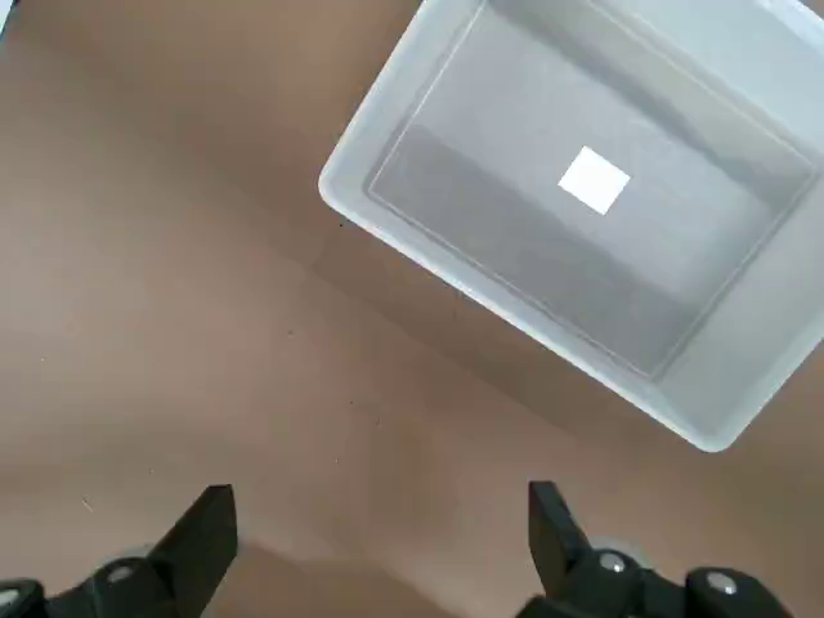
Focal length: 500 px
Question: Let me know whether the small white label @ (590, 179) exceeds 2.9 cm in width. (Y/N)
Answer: Y

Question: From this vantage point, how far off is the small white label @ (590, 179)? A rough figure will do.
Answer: about 39 cm

